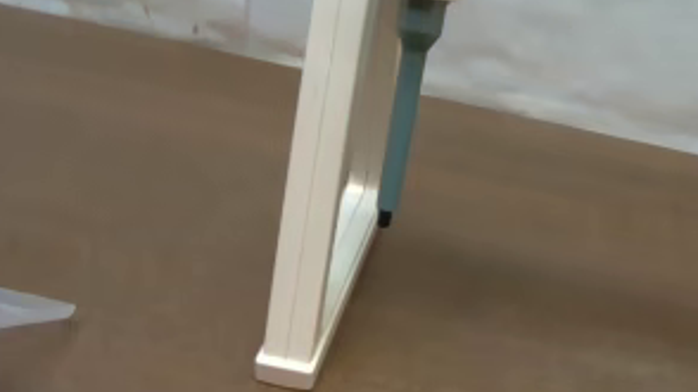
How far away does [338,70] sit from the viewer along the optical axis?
0.303 metres

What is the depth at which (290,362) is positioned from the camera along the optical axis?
33.8 centimetres

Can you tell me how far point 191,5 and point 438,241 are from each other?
0.316m

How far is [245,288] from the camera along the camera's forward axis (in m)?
0.396

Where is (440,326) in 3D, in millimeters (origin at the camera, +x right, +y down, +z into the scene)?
(46, 64, 381)

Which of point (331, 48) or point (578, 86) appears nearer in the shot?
point (331, 48)

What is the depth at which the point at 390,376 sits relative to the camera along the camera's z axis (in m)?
0.350

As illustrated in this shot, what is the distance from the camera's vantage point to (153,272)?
40.2cm

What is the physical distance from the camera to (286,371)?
0.337m

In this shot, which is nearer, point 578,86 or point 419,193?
point 419,193

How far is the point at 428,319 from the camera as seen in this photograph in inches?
15.17

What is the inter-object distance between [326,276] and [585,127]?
35.3 cm

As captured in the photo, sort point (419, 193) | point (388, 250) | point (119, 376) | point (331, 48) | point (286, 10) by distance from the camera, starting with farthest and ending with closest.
point (286, 10) > point (419, 193) > point (388, 250) > point (119, 376) > point (331, 48)

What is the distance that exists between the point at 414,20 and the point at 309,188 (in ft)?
0.281

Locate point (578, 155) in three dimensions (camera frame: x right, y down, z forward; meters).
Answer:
(0.170, -0.030, 0.558)

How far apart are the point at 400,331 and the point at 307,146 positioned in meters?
0.114

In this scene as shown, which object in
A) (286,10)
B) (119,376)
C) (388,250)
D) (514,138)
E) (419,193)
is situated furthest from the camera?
(286,10)

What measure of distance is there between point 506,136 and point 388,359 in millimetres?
265

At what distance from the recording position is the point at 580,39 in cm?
57.9

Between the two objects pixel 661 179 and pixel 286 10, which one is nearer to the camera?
pixel 661 179

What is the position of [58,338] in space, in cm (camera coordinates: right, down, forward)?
(-12.1, 6.1, 35.8)

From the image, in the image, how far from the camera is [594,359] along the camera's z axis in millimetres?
367

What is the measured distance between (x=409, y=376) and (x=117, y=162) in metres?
0.234
